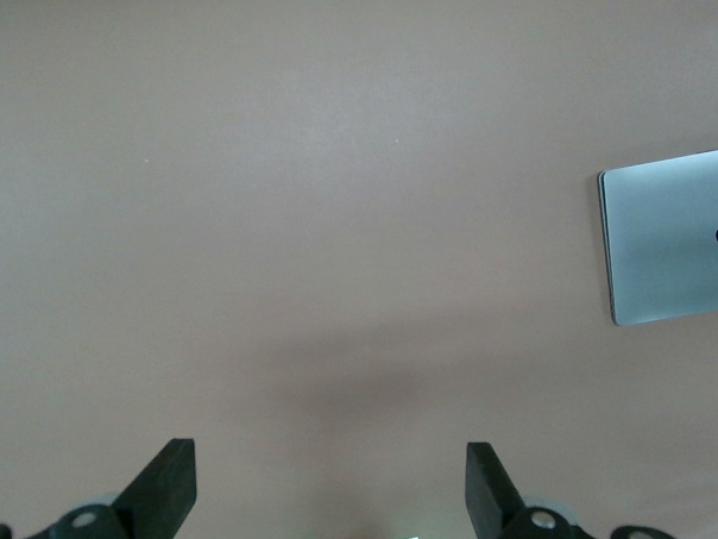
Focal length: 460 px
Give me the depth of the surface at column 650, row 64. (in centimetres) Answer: It's 57.9 centimetres away.
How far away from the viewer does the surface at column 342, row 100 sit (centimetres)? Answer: About 59.1 centimetres from the camera.
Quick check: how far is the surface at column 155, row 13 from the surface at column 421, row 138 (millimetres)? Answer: I'd say 371 millimetres.
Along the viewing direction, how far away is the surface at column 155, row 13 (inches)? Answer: Somewhere near 22.9 inches.
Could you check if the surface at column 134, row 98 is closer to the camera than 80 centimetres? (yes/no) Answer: yes
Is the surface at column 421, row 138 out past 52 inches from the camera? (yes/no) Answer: no
